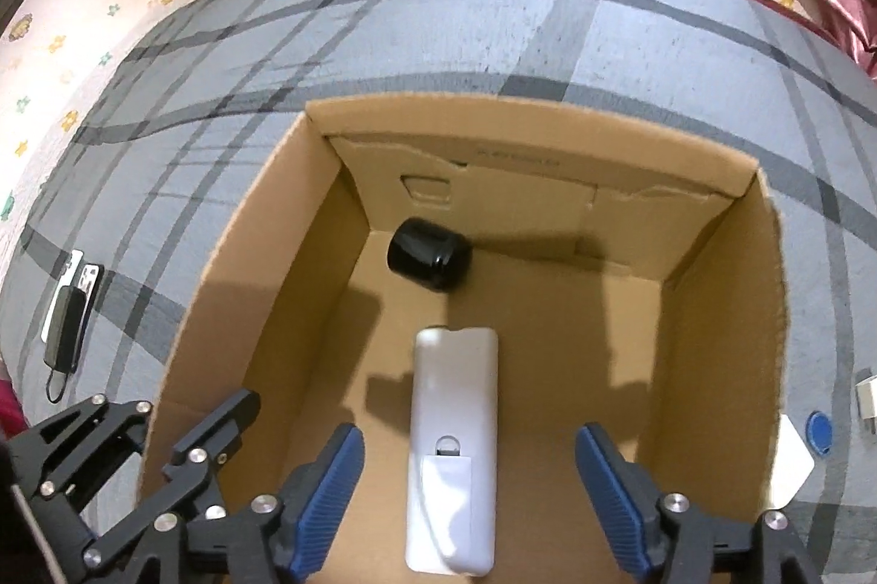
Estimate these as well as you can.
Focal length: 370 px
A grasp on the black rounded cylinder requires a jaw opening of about 4.8 centimeters.
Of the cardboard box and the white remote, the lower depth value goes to the cardboard box.
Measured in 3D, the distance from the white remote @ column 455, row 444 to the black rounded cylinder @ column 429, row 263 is 9.8 centimeters.
